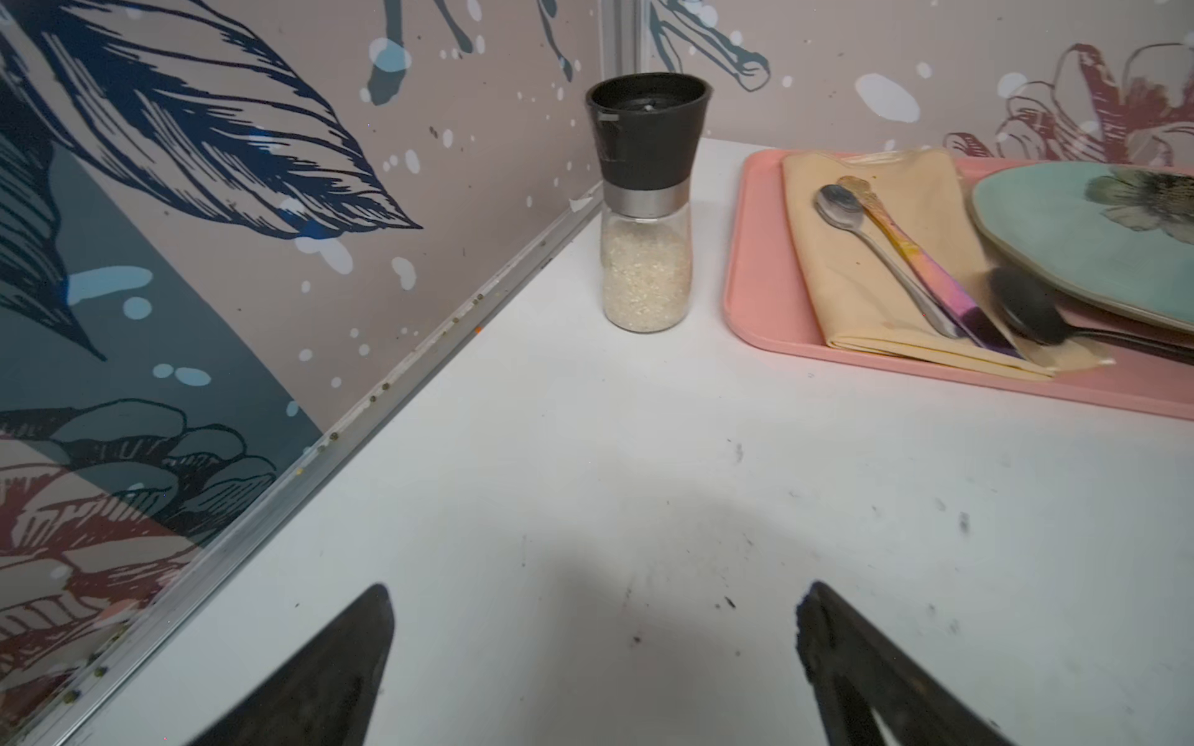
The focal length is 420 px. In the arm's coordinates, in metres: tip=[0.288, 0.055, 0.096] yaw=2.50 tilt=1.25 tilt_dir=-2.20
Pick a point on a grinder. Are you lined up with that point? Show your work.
Grinder: at (645, 206)
Going straight down, the gripper lands at: (605, 685)
Error right in the picture ≈ 0.028 m
Error up in the picture ≈ 0.187 m
Picture right, in the arm's axes = (cos(yaw), sin(yaw)) = (cos(2.50), sin(2.50)) = (-0.801, 0.598)
Picture up, in the arm's axes = (-sin(yaw), cos(yaw)) = (-0.598, -0.801)
Move = error right × picture right + error up × picture up = 0.028 × (-0.801, 0.598) + 0.187 × (-0.598, -0.801) = (-0.134, -0.133) m
Goal = tip + move = (0.288, 0.055) + (-0.134, -0.133) = (0.154, -0.078) m
Distance to move = √((-0.134)² + (-0.133)²) = 0.189 m
Lined up (within 0.02 m)? 0.189 ≥ 0.02, so no
